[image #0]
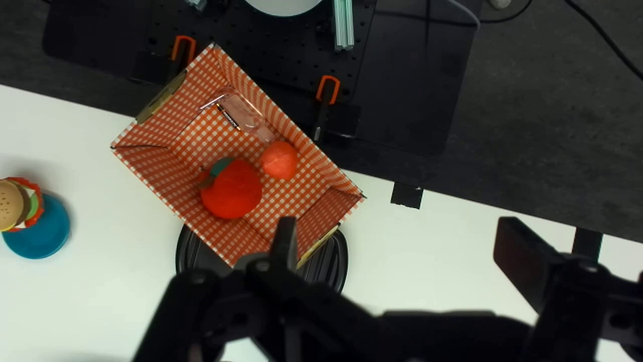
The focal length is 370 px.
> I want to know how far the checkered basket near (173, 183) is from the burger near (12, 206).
230 mm
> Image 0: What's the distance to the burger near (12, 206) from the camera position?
502 mm
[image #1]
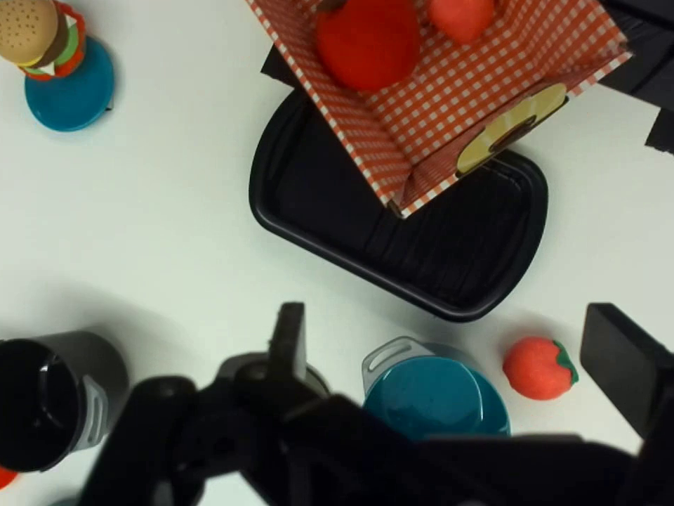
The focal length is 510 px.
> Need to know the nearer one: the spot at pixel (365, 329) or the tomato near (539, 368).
the tomato near (539, 368)
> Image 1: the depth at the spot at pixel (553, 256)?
448 mm
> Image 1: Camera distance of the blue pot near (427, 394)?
405 mm
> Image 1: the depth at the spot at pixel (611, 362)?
141 mm
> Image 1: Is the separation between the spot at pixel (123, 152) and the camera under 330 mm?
nope
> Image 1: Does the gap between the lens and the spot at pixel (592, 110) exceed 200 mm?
yep
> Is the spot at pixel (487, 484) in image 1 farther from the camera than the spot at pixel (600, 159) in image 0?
nope
